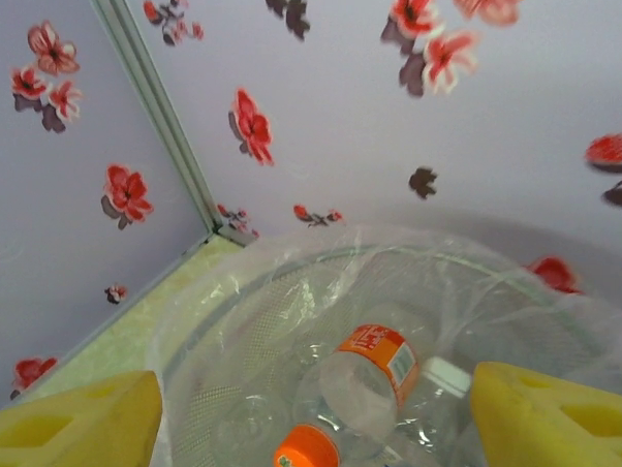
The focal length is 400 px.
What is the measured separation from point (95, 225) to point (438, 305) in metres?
0.592

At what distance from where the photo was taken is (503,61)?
31.1cm

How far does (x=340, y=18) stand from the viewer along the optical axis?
0.376m

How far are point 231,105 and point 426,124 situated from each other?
0.974ft

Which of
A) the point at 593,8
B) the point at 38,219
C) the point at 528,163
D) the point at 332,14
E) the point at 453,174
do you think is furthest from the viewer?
the point at 38,219

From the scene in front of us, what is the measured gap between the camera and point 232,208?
0.765 metres

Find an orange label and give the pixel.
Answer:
(378,345)

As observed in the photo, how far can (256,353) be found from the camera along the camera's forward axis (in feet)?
0.958

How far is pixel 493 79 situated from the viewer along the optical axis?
1.064 ft

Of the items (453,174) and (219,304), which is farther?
(453,174)

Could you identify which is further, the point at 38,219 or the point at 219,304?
the point at 38,219

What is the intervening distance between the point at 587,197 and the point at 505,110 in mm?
101

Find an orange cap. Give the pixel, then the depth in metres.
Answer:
(307, 453), 0.199 metres

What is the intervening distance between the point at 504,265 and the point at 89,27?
626 millimetres

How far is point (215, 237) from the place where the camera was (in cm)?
79.0

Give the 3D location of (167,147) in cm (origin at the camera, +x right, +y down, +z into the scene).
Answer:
(-25.5, -15.3, 71.0)

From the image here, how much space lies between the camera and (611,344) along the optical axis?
20.3 centimetres

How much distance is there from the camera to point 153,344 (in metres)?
0.235

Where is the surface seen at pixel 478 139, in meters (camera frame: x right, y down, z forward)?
(0.153, -0.085, 0.365)
